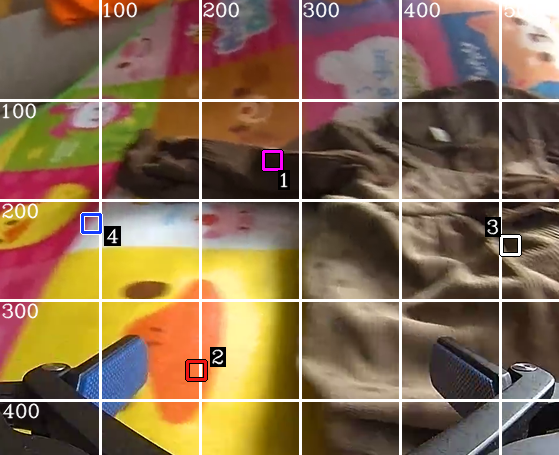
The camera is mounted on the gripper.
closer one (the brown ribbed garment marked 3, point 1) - The brown ribbed garment marked 3.
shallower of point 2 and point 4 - Point 2.
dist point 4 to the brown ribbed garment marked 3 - 36 centimetres.
